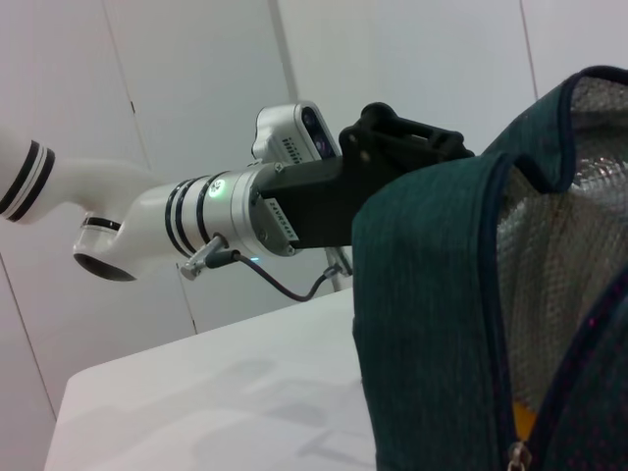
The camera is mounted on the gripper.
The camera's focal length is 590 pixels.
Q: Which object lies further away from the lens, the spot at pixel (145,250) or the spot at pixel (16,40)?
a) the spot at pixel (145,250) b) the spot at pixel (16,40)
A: b) the spot at pixel (16,40)
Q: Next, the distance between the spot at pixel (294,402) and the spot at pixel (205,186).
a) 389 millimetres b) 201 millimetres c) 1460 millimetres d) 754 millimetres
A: b) 201 millimetres
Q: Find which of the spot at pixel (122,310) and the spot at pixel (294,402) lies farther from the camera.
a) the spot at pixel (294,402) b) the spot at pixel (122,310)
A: b) the spot at pixel (122,310)
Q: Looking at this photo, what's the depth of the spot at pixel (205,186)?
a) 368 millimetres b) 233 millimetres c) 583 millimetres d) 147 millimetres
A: a) 368 millimetres
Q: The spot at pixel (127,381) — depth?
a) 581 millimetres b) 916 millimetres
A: a) 581 millimetres
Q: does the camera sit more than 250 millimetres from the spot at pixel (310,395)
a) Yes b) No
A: a) Yes
